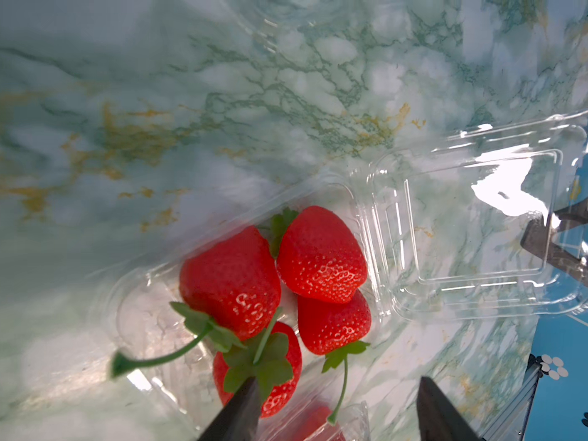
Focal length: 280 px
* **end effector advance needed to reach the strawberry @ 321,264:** 4.1 cm.
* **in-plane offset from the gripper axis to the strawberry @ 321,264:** Left 0.5 cm; up 2.2 cm.
